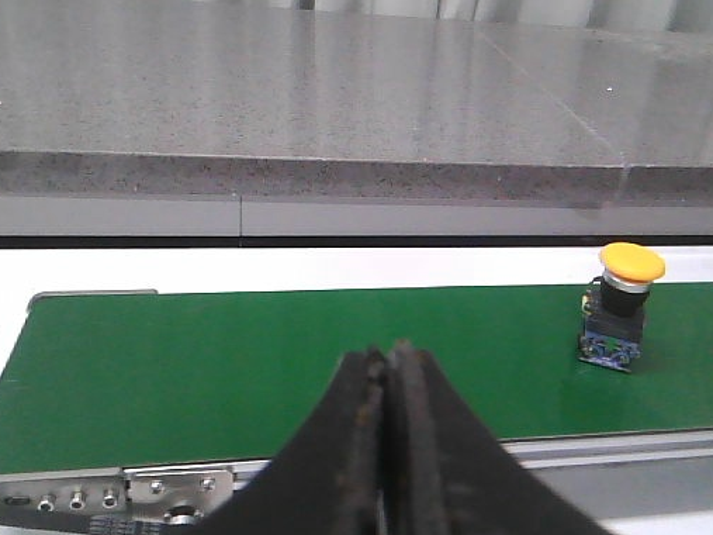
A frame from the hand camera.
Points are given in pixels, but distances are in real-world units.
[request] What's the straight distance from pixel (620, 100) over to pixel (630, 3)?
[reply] 52.8 cm.
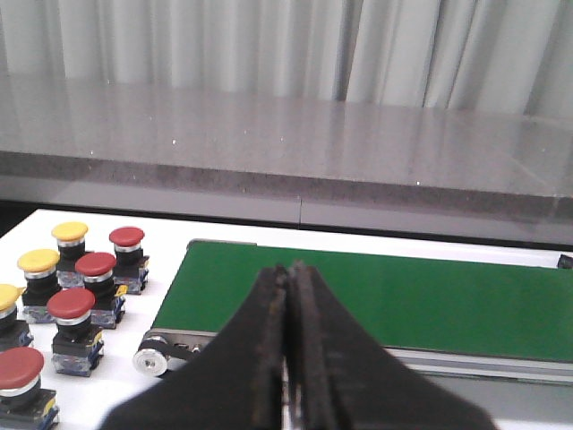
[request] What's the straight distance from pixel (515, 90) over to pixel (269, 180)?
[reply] 91.0 cm.
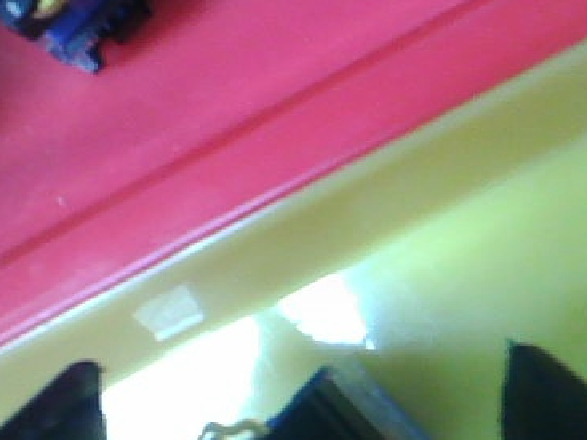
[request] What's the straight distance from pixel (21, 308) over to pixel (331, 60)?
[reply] 8.0 cm.
